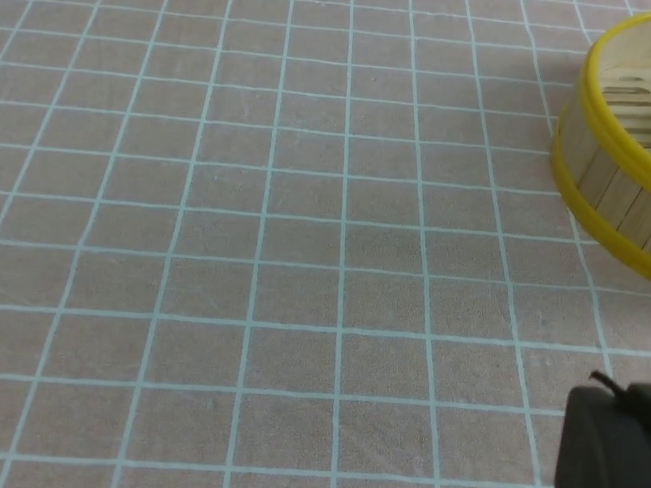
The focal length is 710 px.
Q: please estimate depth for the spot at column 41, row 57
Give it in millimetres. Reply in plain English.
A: Approximately 506 mm.
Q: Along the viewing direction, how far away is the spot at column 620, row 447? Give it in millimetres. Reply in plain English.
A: Close to 95 mm.
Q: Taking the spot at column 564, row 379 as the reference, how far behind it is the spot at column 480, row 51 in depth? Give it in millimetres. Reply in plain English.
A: It's 185 mm deeper.
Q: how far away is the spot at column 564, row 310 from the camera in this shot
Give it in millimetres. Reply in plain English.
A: 395 mm from the camera.
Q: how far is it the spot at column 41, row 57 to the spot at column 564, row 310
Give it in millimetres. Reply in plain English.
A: roughly 385 mm
